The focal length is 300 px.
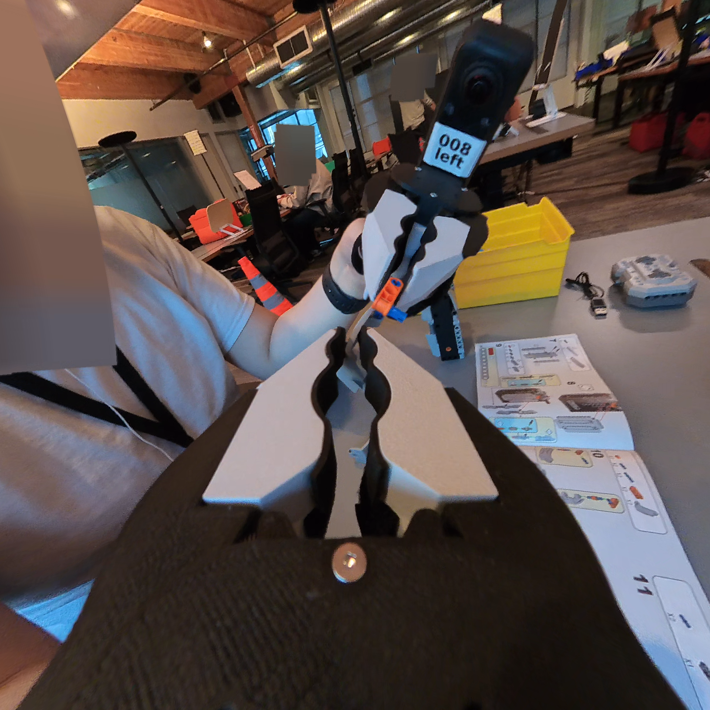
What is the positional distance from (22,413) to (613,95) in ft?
25.048

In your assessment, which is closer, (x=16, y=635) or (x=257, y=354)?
(x=16, y=635)

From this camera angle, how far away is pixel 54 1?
233.0 centimetres

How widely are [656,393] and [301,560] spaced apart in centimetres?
39.5

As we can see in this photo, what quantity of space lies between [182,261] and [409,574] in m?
0.459

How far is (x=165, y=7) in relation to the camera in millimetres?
3731

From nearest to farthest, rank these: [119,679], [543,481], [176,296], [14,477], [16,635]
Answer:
[119,679] → [543,481] → [16,635] → [14,477] → [176,296]

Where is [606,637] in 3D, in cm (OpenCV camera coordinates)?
(3.8, 4.3, 4.5)

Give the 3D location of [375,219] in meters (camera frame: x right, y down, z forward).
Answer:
(0.012, -0.079, 0.174)

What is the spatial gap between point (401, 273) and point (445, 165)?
0.089 meters

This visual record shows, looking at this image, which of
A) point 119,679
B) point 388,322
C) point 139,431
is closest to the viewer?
point 119,679

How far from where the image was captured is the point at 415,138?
2.029 meters

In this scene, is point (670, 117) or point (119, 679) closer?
point (119, 679)

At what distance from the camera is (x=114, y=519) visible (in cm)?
29.8

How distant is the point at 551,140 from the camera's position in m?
1.253

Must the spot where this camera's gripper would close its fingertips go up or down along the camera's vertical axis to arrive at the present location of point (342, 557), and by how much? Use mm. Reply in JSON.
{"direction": "down", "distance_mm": 49}

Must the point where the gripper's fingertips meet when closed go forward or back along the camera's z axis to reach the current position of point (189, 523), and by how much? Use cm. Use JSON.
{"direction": "back", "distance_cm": 9.4}

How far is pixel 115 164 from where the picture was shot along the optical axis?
4909mm

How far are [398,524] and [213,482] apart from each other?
0.812ft

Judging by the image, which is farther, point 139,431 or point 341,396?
point 341,396

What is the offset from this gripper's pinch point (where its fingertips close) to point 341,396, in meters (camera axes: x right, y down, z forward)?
(-0.019, 0.076, 0.294)

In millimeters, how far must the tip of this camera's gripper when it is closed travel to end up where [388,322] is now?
434

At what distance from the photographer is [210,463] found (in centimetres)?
7.1

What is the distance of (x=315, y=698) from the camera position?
0.123 feet

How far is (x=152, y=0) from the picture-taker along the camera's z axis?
11.803 ft

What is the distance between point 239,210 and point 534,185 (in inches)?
134.98

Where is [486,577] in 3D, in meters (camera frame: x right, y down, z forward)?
(0.021, 0.036, 0.048)
